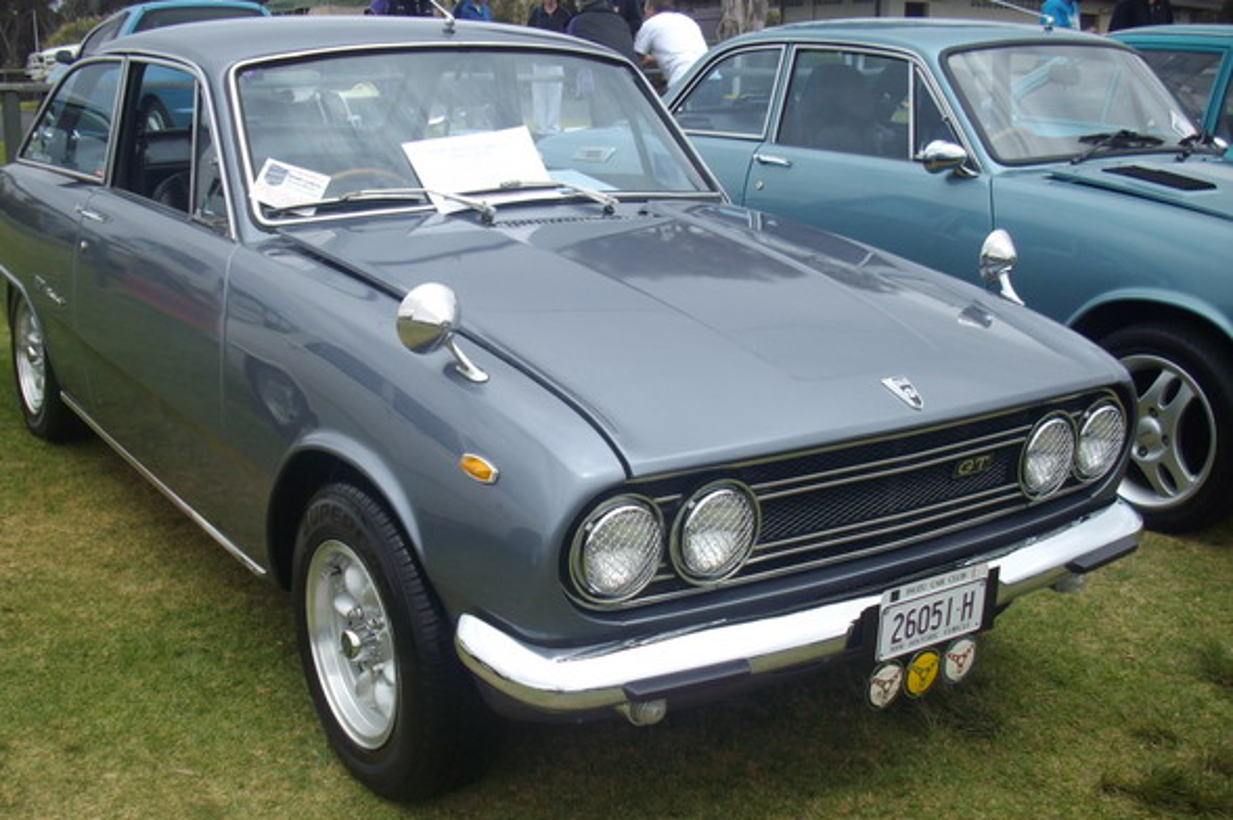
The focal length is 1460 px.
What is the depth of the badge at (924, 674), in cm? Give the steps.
Edge pixels: (927, 651), (915, 698)
Physical size ≈ 8.1 cm
Apparent size = √((927 − 915)² + (698 − 651)²) = 49 px
Depth = focal length × physical size ÷ apparent size = 1460 × 8.1 ÷ 49 = 241.3 cm
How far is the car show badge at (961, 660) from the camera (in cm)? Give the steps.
Edge pixels: (962, 638), (953, 684)
Physical size ≈ 7.8 cm
Apparent size = √((962 − 953)² + (684 − 638)²) = 47 px
Depth = focal length × physical size ÷ apparent size = 1460 × 7.8 ÷ 47 = 242.3 cm
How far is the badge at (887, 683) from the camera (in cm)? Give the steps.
Edge pixels: (884, 663), (884, 709)
Physical size ≈ 7.5 cm
Apparent size = 709 − 663 = 46 px
Depth = focal length × physical size ÷ apparent size = 1460 × 7.5 ÷ 46 = 238.0 cm
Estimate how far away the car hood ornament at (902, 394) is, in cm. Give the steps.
Edge pixels: (883, 378), (921, 409)
Physical size ≈ 7.9 cm
Apparent size = √((921 − 883)² + (409 − 378)²) = 49 px
Depth = focal length × physical size ÷ apparent size = 1460 × 7.9 ÷ 49 = 235.4 cm
